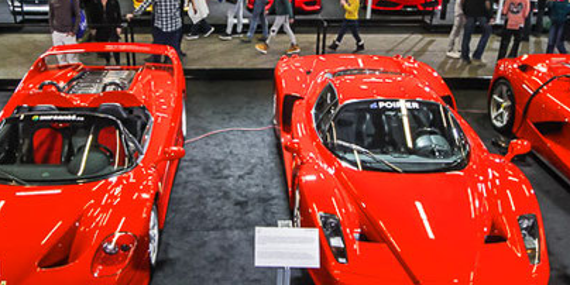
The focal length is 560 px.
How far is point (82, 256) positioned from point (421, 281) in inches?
82.2

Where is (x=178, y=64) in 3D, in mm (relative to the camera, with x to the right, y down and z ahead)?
(-1166, -856, 6016)

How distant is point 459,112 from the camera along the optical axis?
7654 millimetres

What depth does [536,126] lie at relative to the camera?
20.4ft

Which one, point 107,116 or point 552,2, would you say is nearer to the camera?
point 107,116

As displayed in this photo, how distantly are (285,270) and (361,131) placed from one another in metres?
2.23

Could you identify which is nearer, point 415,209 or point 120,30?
point 415,209

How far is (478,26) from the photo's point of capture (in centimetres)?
938

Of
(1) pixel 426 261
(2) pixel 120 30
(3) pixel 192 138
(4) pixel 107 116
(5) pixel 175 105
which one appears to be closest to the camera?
(1) pixel 426 261

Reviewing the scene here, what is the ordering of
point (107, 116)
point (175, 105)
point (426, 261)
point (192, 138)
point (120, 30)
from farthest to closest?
point (120, 30) > point (192, 138) > point (175, 105) > point (107, 116) > point (426, 261)

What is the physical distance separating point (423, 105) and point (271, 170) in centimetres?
183

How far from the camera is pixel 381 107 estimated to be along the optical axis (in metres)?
4.78

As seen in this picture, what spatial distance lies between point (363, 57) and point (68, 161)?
364 cm

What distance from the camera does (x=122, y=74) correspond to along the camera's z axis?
231 inches

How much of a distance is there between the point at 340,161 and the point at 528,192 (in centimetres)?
137

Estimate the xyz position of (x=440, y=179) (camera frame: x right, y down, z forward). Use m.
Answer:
(1.13, 0.27, 4.25)

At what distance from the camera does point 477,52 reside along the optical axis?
30.7 ft

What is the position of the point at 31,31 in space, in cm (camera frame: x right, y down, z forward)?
(-486, -213, 1031)

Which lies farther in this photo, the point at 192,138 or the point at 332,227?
the point at 192,138

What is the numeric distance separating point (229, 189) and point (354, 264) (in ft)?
7.20

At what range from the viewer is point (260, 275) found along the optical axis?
4.33 metres

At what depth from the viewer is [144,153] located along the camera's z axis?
4.39 metres

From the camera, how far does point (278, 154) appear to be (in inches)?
249
